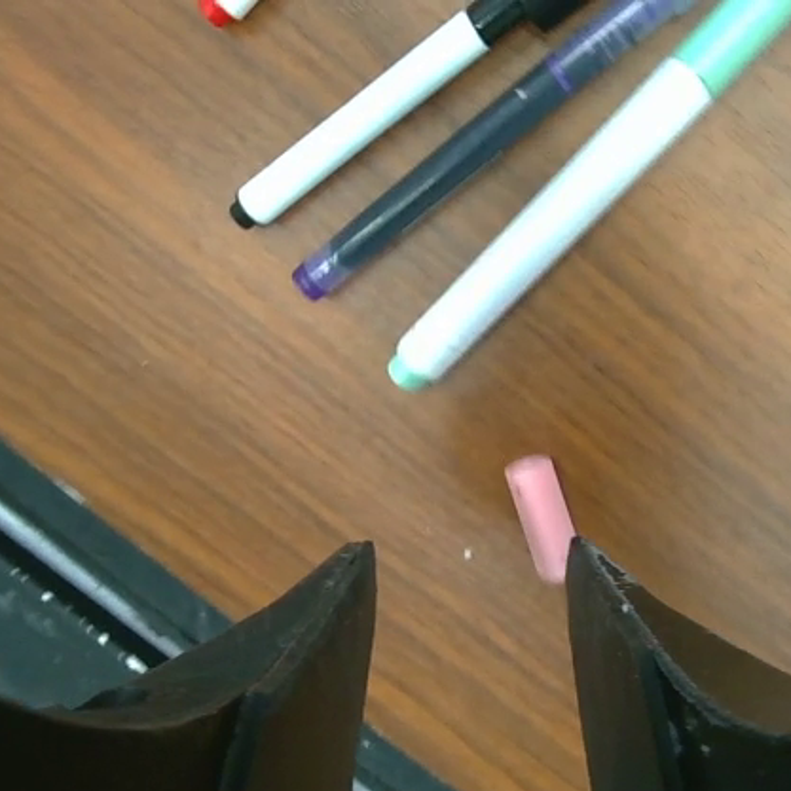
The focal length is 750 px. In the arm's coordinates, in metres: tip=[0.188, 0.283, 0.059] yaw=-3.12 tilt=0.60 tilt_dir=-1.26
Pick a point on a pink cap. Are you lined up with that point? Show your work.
Pink cap: at (532, 478)
Spot straight below the gripper: (503, 484)
Error right in the image ≈ 0.008 m
Error up in the image ≈ 0.003 m
Image right, in the arm's axes = (cos(yaw), sin(yaw)) = (cos(-3.12), sin(-3.12)) = (-1.000, -0.022)
Image up, in the arm's axes = (-sin(yaw), cos(yaw)) = (0.022, -1.000)
Move = error right · image right + error up · image up = 0.008 · (-1.000, -0.022) + 0.003 · (0.022, -1.000) = (-0.008, -0.003) m
Target = tip + move = (0.188, 0.283) + (-0.008, -0.003) = (0.180, 0.280) m
Distance to move = √((-0.008)² + (-0.003)²) = 0.009 m
Lined up (within 0.02 m)? 0.009 < 0.02, so yes
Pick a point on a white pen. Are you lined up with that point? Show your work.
White pen: at (738, 29)
Spot straight below the gripper: (503, 484)
Error right in the image ≈ 0.047 m
Error up in the image ≈ 0.100 m
Image right, in the arm's axes = (cos(yaw), sin(yaw)) = (cos(-3.12), sin(-3.12)) = (-1.000, -0.022)
Image up, in the arm's axes = (-sin(yaw), cos(yaw)) = (0.022, -1.000)
Move = error right · image right + error up · image up = 0.047 · (-1.000, -0.022) + 0.100 · (0.022, -1.000) = (-0.045, -0.101) m
Target = tip + move = (0.188, 0.283) + (-0.045, -0.101) = (0.143, 0.182) m
Distance to move = √((-0.045)² + (-0.101)²) = 0.111 m
Lined up (within 0.02 m)? 0.111 ≥ 0.02, so no
